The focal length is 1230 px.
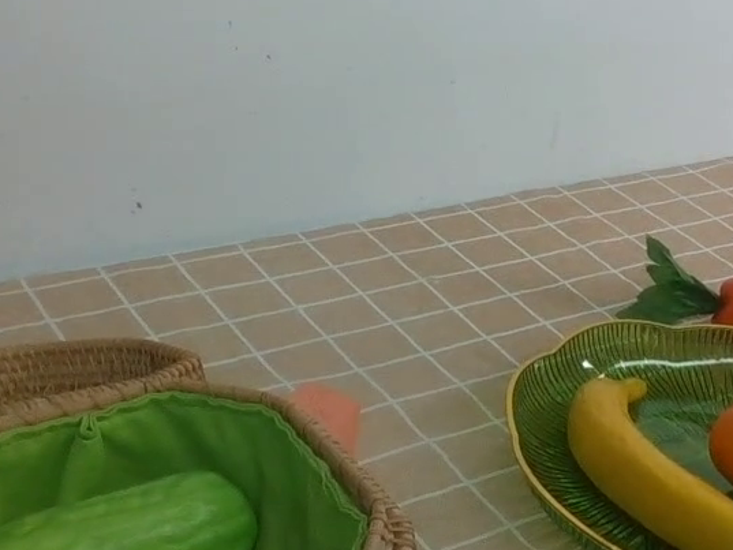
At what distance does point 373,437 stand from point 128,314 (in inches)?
7.49

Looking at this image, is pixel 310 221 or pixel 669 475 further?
pixel 310 221

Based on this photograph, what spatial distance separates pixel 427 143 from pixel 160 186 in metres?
0.211

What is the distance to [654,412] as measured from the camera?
0.708 metres

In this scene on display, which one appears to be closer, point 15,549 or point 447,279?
point 15,549

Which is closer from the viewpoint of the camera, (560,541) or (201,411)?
(201,411)

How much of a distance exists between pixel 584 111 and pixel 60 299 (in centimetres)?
44.7

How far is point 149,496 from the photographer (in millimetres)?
484

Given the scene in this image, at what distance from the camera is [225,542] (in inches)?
19.14

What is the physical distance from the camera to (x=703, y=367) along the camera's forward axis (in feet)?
2.402

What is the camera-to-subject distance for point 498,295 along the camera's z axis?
862 mm

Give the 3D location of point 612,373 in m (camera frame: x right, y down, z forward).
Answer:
(0.146, 0.058, 0.720)

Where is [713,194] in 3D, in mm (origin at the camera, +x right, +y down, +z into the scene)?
(304, -71, 1065)

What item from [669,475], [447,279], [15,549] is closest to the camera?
[15,549]

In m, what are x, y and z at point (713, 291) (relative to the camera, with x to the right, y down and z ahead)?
(0.258, 0.012, 0.901)

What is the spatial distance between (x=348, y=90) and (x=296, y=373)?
0.224 meters

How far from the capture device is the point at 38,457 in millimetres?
482

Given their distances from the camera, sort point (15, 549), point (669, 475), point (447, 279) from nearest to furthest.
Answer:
point (15, 549)
point (669, 475)
point (447, 279)

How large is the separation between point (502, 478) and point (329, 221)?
30.6 cm

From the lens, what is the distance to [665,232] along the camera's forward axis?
0.983 metres

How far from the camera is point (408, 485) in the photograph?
2.165 feet

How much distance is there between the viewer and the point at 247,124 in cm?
84.0

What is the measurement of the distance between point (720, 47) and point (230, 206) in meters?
0.458
